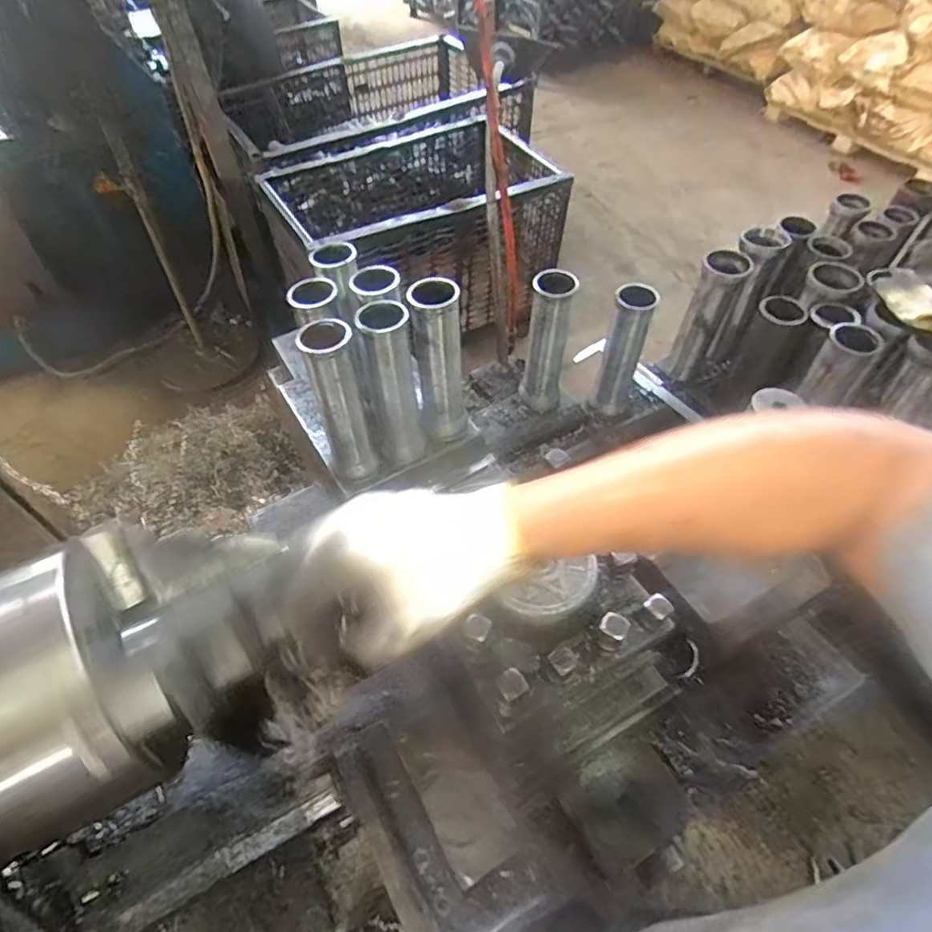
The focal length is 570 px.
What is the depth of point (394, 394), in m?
0.596
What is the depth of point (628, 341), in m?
0.752
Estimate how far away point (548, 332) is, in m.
0.719
